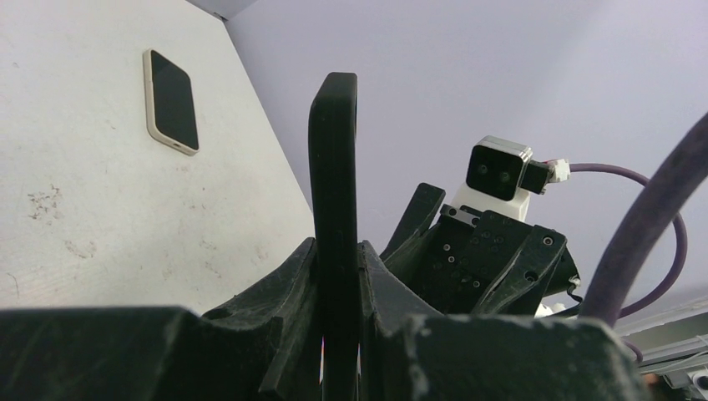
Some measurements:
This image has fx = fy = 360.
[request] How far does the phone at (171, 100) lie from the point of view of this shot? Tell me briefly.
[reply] Estimated at 49.0 centimetres.
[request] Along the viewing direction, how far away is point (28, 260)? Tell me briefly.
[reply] Around 27.2 centimetres.
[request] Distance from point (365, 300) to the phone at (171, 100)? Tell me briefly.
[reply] roughly 50.3 centimetres
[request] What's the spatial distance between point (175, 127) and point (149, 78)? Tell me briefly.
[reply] It comes to 7.2 centimetres.
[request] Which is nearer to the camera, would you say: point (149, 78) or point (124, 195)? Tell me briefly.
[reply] point (124, 195)
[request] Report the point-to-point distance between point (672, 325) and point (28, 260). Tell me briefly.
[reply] The distance is about 111.4 centimetres.
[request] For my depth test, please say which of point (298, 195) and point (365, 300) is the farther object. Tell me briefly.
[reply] It would be point (298, 195).
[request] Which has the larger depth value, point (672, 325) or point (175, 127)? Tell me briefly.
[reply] That would be point (672, 325).
